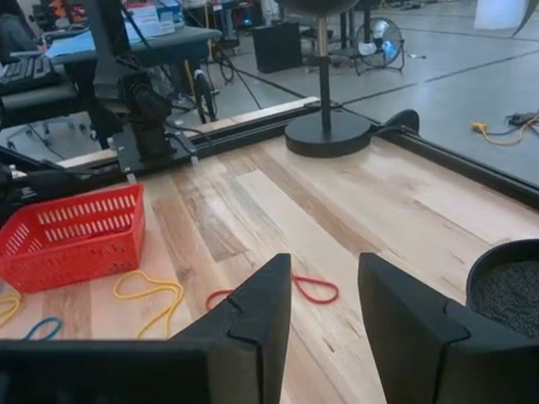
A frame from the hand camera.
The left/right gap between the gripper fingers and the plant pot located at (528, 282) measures 14 centimeters to the right.
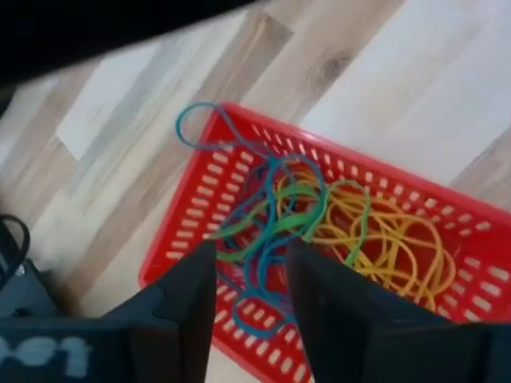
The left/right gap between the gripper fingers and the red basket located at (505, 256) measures 11 centimeters to the right.
